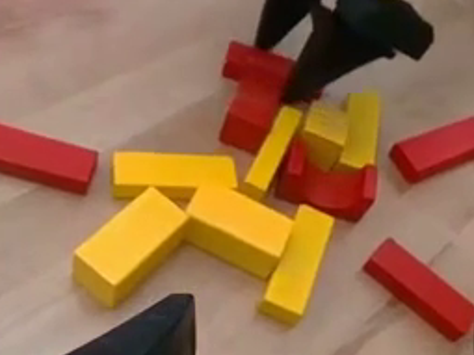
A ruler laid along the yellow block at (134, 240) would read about 6.5 cm.
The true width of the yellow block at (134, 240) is 3.4 cm.
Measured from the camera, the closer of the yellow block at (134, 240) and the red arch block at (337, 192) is the yellow block.
